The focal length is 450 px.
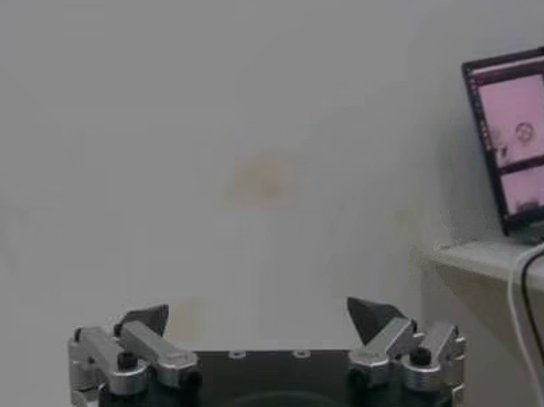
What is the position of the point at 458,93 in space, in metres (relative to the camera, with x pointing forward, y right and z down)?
(0.733, 0.296, -0.175)

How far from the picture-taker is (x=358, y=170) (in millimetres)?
693

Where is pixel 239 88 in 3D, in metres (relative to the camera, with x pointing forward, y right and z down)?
(0.647, -0.048, -0.168)

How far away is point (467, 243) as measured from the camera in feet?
2.340

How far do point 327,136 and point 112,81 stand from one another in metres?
0.321

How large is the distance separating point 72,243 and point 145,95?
0.231 metres

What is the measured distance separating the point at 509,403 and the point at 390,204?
15.61 inches

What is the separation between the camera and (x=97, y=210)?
603 millimetres

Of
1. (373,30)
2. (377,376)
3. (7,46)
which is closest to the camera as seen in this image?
(377,376)

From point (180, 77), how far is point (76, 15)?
6.40 inches

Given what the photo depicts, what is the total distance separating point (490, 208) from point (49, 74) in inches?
27.62

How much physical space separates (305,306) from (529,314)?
0.292 metres

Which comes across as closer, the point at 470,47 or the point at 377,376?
the point at 377,376

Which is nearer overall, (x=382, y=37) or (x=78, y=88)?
(x=78, y=88)

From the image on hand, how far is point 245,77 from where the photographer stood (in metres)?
0.649

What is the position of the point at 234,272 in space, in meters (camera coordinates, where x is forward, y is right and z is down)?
(0.650, -0.056, 0.102)

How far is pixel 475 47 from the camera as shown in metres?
0.739

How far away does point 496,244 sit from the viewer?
0.660 m

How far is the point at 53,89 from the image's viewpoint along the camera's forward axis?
58.6 centimetres

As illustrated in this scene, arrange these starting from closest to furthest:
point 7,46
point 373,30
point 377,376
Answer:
point 377,376 < point 7,46 < point 373,30

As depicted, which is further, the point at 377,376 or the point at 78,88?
the point at 78,88

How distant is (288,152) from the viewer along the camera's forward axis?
666 millimetres

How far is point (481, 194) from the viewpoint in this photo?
74.3 cm
